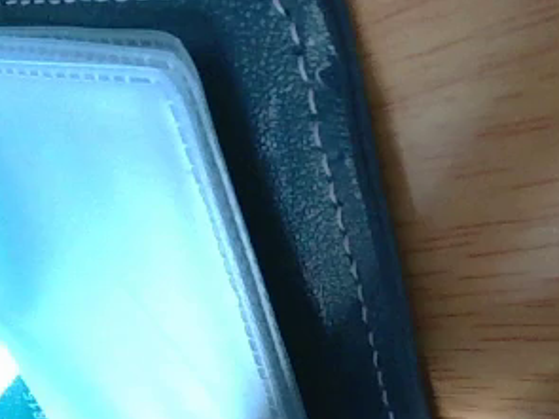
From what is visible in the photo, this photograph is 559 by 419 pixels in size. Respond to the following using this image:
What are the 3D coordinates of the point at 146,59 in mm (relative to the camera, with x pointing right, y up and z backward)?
(-12, 13, -70)

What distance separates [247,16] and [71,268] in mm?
45

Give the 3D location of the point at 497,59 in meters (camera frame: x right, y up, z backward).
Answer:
(0.016, 0.011, -0.055)

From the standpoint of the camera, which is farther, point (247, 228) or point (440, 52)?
point (247, 228)

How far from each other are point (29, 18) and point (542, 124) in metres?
0.055

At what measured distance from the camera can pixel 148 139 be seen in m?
0.074

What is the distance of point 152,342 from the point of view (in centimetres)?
9.4

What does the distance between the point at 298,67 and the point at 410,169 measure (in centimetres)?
1.3

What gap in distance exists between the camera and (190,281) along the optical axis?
8.3cm

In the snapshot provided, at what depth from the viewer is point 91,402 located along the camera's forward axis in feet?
0.373

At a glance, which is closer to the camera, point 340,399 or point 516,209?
point 516,209

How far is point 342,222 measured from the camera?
72 millimetres

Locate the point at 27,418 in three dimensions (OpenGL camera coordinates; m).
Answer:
(-0.041, -0.034, -0.124)

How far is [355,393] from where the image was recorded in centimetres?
8.5

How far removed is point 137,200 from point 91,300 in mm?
23

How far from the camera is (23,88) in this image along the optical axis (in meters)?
0.082

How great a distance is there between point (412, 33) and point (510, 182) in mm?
15

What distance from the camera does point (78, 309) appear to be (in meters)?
0.101

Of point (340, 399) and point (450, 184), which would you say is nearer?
point (450, 184)

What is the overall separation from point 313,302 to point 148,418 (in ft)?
0.132

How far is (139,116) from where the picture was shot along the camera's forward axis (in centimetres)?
7.3
